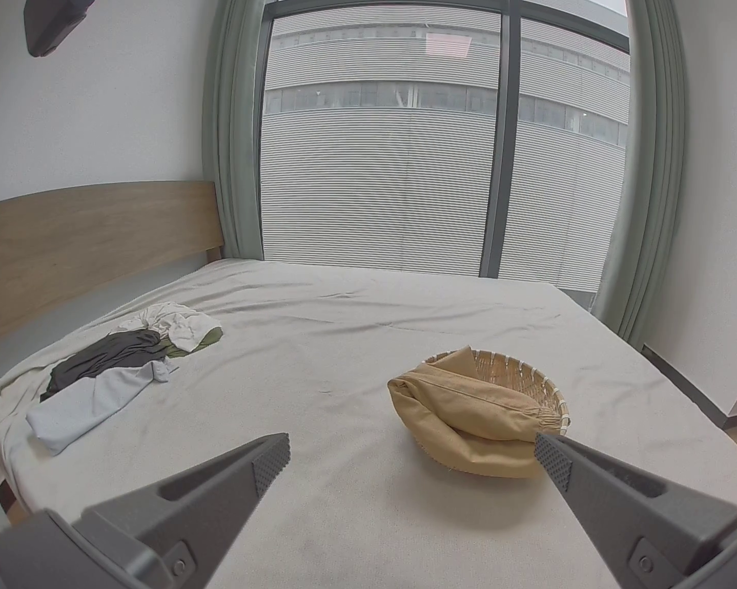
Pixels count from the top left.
**Question:** does the point at <227, 174> exceed 100cm in distance from the camera
Write 1 for yes and 0 for no.
**Answer:** 1

**Question:** Estimate depth: the point at <256, 475>. Give it in centimetres.
**Answer:** 7.2cm.

**Question:** For this image, determine the depth of the point at <574, 108>. Give it in centimetres.
**Answer:** 96.5cm.

**Question:** Which is at a greater distance from the camera, the point at <400, 522> or the point at <537, 237>?
**Answer:** The point at <537, 237>.

**Question:** If I'm looking through this camera, how far away is the point at <241, 432> in centimetres?
**Answer:** 41.0cm.

**Question:** What distance is the point at <510, 136> from the camera at in centimetres?
**Answer:** 108.5cm.

**Question:** From the point at <574, 108>, how far is the point at <510, 136> in centimetres?
**Answer:** 44.5cm.

